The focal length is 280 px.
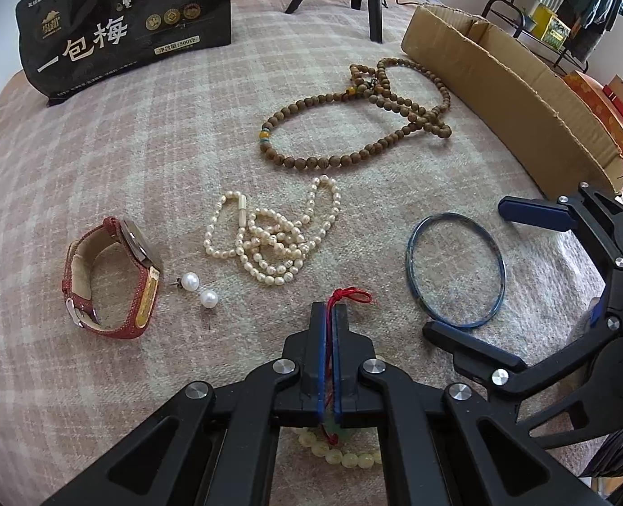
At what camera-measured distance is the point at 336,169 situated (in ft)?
0.512

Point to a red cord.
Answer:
(349, 294)

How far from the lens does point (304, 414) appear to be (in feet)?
0.224

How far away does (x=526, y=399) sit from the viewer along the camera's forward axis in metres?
0.113

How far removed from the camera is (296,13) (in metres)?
0.259

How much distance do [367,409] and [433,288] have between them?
8.7 centimetres

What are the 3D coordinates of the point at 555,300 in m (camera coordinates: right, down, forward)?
(0.175, 0.038, 0.140)

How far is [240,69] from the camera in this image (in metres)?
0.193

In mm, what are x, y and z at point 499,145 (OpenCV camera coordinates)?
(165, -94, 189)

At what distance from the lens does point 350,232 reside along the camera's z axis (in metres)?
0.142

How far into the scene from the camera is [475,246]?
0.148m

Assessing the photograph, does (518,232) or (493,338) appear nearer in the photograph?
(493,338)

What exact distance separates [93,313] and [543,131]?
322 millimetres

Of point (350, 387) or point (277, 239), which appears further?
point (277, 239)

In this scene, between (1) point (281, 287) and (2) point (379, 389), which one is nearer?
(2) point (379, 389)

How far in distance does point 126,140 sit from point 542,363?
0.881 feet

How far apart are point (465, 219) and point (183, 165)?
17.6 cm

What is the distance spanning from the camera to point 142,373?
10.6 centimetres
